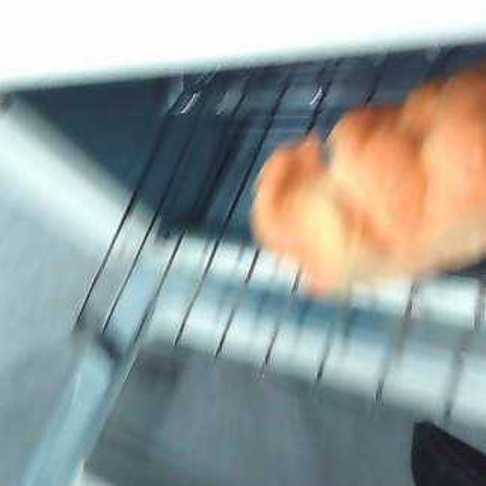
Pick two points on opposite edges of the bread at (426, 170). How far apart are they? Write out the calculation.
Physical size ≈ 5.7 cm
Endpoints: (401, 103), (462, 265)
Size in pixels = √((462 - 401)² + (265 - 103)²) = 173 px
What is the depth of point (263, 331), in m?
0.356
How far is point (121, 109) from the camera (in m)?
0.335
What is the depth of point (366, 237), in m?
0.215
